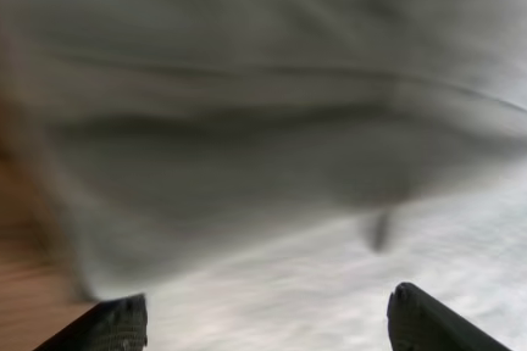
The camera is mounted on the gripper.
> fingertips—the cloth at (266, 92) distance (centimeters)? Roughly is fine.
roughly 5 centimetres
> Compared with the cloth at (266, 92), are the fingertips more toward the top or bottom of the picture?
bottom
